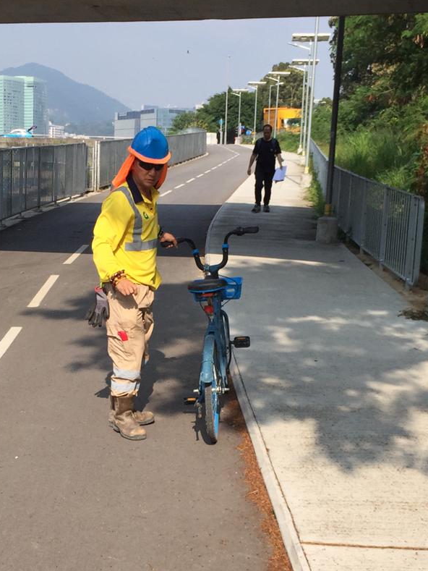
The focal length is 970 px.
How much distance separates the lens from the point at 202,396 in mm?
7513

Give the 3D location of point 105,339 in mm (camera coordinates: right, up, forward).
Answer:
(-1251, -622, 11112)

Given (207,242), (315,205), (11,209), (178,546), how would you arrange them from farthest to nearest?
(315,205), (11,209), (207,242), (178,546)

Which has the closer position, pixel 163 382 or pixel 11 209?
pixel 163 382

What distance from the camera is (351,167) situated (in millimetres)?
30444

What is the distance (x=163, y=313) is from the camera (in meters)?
12.3

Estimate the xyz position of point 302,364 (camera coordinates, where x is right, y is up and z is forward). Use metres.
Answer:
(0.87, -0.78, 9.56)

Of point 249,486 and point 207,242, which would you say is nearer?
point 249,486

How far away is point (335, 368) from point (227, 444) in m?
2.25

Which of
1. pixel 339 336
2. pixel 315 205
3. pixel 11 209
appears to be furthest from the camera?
pixel 315 205

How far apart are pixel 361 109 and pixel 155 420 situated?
4176 cm

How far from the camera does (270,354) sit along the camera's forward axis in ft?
32.6

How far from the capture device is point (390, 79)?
2528 cm

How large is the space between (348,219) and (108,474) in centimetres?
1410

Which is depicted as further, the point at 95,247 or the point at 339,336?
the point at 339,336

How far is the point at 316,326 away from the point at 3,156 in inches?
516

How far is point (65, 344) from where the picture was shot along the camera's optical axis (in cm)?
1057

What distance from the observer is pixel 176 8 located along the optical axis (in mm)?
19311

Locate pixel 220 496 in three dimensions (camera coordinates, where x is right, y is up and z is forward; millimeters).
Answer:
(42, -1416, 6396)

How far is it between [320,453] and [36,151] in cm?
2020

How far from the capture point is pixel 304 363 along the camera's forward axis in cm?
958

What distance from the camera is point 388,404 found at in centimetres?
820

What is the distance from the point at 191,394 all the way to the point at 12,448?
1.50 metres
